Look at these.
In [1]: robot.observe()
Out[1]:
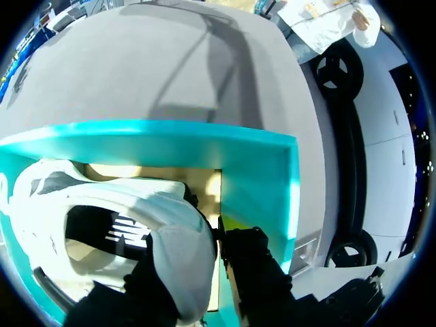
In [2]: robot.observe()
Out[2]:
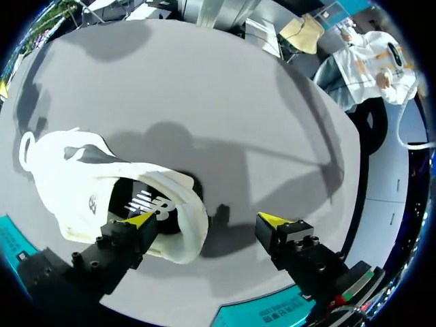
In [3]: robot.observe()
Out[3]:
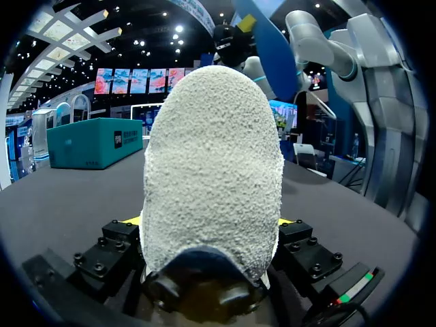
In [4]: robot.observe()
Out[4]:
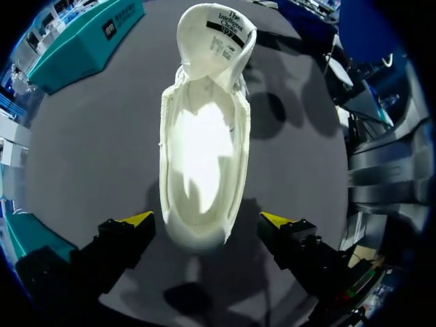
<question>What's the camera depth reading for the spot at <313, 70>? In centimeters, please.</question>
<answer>27.6</answer>
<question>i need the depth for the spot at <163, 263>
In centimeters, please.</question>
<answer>17.8</answer>
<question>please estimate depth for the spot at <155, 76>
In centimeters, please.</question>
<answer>22.4</answer>
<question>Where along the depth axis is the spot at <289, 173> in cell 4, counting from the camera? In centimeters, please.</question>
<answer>21.7</answer>
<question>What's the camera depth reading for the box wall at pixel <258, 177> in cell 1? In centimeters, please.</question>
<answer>10.9</answer>
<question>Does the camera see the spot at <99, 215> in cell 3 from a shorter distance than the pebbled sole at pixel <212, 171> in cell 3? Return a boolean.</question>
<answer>False</answer>
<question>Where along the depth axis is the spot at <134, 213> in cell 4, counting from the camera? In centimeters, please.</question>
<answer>18.7</answer>
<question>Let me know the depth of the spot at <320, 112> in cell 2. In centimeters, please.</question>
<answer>29.9</answer>
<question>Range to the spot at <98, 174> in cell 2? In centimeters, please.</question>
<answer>8.8</answer>
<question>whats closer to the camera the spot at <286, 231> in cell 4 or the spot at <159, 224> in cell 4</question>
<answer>spot at <286, 231> in cell 4</answer>
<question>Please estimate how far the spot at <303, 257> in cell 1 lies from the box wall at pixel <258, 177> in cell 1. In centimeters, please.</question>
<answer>31.2</answer>
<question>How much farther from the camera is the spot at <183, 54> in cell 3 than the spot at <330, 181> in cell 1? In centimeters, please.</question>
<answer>251.3</answer>
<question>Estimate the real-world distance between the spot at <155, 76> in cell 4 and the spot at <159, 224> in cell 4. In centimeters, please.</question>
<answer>26.0</answer>
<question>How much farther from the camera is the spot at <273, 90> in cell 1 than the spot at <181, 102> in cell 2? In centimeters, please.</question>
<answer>6.2</answer>
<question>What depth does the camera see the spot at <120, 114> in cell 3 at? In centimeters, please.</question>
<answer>411.7</answer>
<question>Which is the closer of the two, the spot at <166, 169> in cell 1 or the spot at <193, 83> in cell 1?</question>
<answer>spot at <166, 169> in cell 1</answer>
